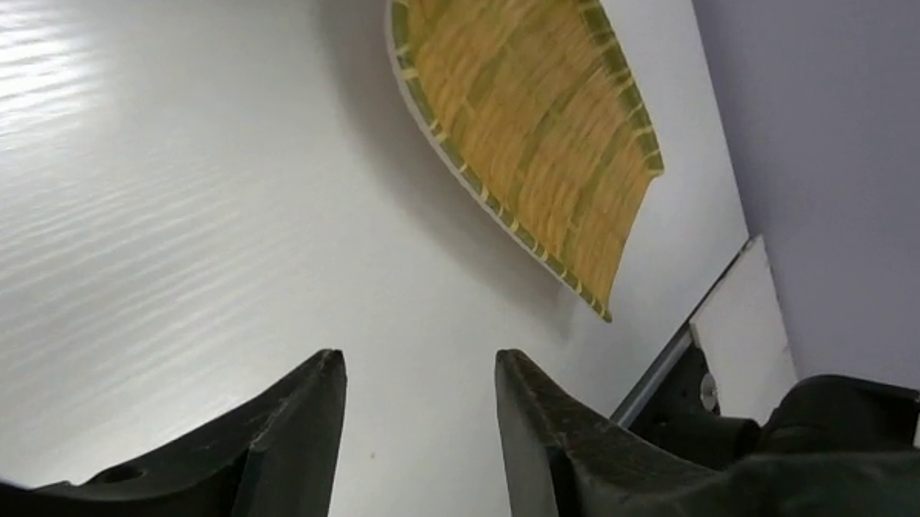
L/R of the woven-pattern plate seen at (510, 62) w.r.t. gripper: Right.
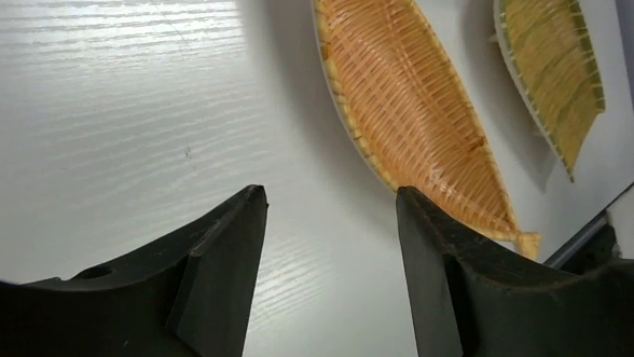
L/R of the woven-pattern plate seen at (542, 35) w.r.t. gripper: Right.
